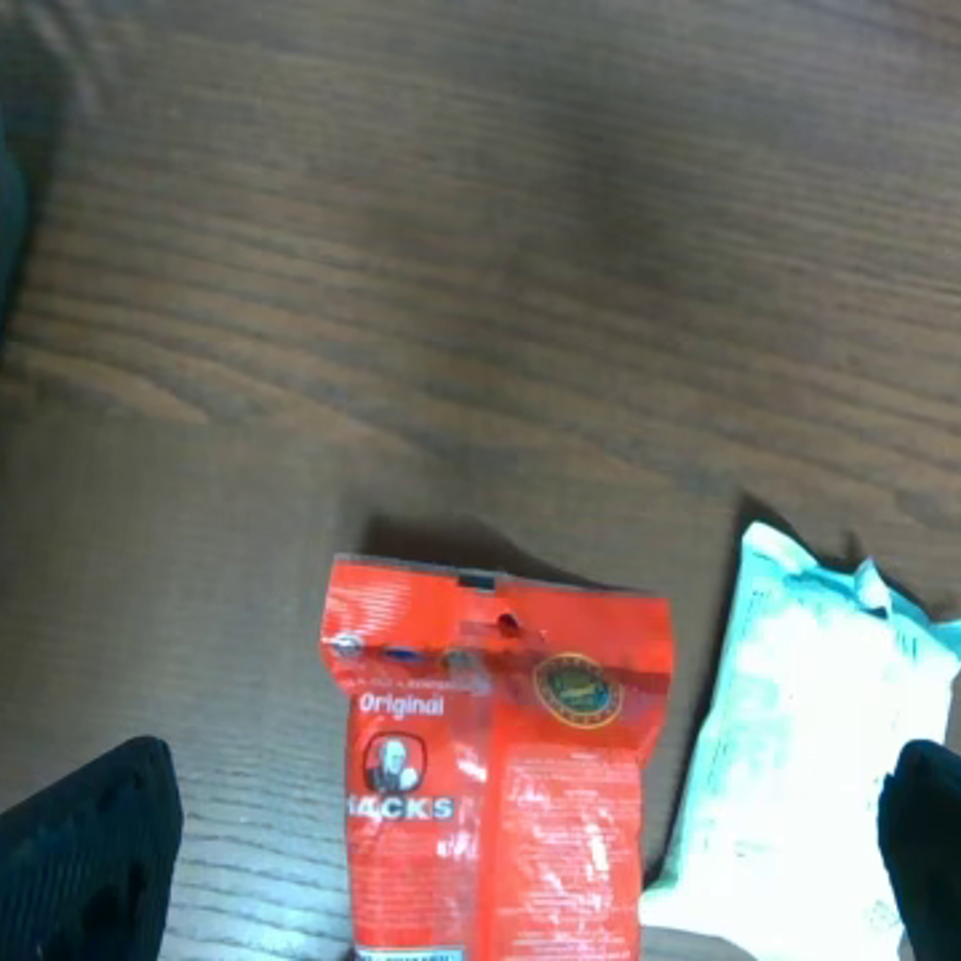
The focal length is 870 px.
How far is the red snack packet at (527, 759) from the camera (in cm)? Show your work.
Real span ≈ 8.8 cm
Endpoints: (345, 759), (644, 759)
Span in the image = 644 − 345 = 299 px
Depth = focal length × real span / span in the image = 870 × 8.8 / 299 = 25.6 cm
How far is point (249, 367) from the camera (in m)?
0.297
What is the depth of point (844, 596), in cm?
28.6
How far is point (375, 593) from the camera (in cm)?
26.3
